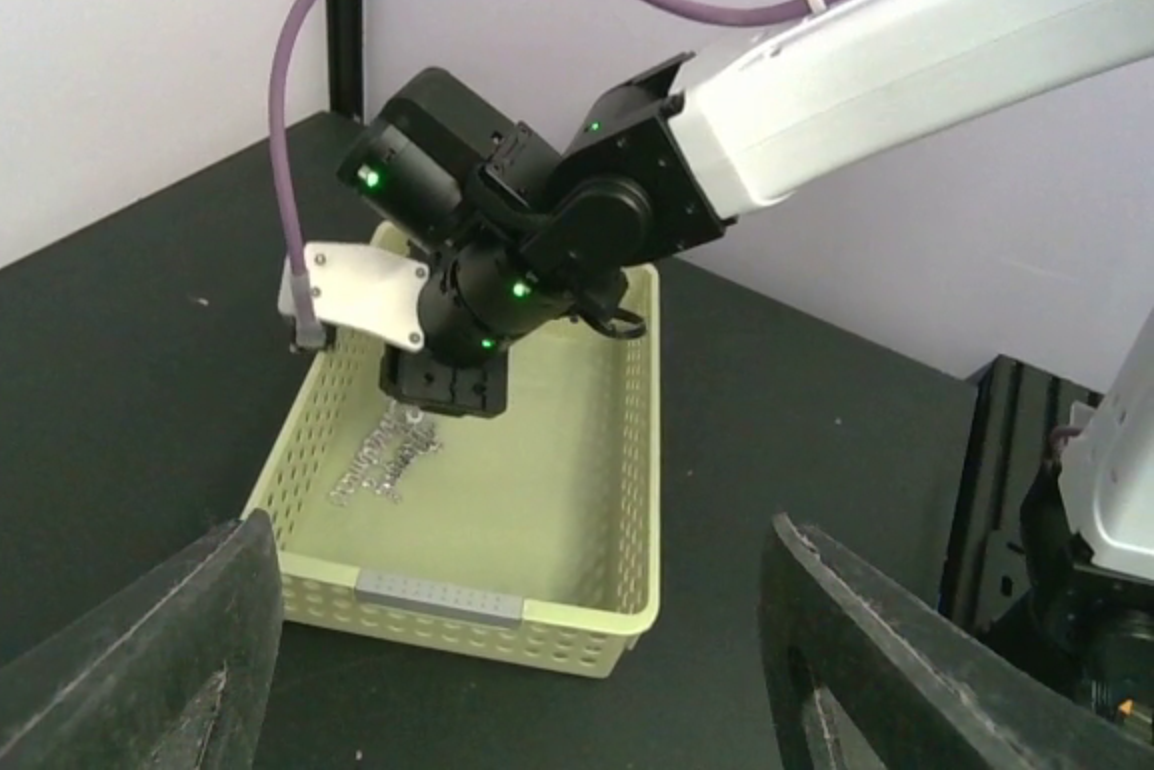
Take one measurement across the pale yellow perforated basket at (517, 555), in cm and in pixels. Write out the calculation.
Real size ≈ 21.6 cm
Edges: (263, 472), (659, 472)
Apparent size = 659 − 263 = 396 px
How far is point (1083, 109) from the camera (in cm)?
56.9
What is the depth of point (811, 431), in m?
0.595
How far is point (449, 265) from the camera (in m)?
0.394
